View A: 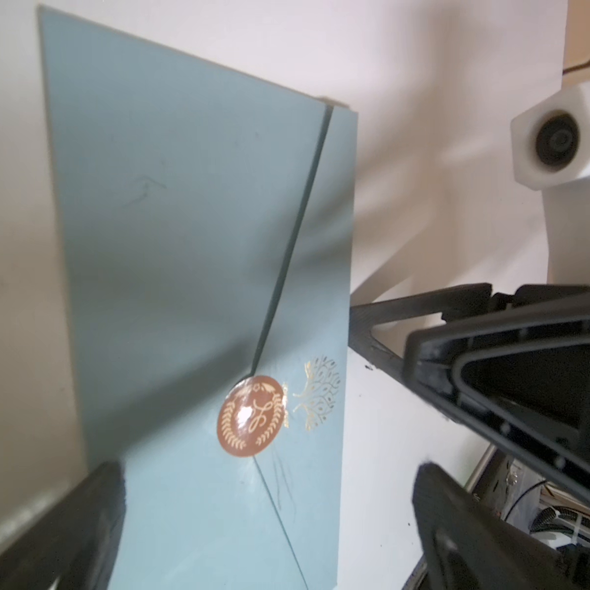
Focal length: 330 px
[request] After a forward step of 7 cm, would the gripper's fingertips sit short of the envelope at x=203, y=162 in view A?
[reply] no
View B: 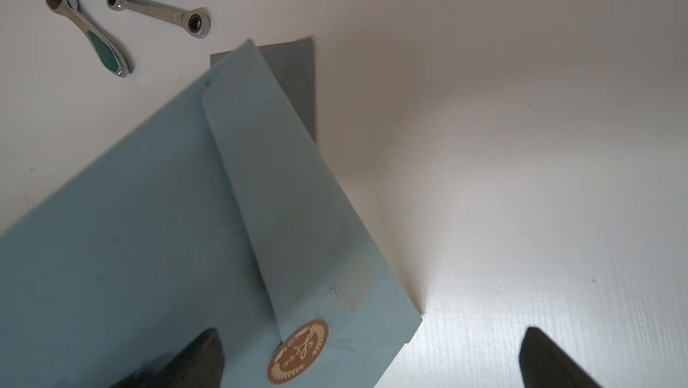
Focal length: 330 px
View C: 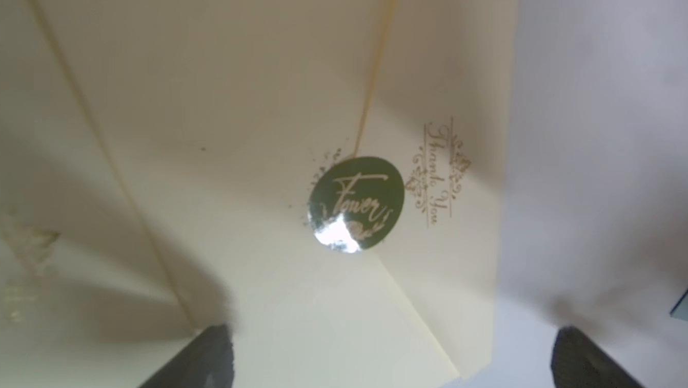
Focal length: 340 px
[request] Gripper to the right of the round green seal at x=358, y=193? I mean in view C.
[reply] yes
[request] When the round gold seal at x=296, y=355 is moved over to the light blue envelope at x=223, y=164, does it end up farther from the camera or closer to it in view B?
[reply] closer
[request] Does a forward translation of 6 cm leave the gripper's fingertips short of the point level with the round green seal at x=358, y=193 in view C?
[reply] no
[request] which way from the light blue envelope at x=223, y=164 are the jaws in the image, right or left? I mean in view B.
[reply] right
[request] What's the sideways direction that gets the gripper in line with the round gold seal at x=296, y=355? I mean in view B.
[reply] left
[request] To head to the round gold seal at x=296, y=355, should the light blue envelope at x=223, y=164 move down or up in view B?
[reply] down
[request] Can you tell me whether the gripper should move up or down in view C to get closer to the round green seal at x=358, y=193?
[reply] up
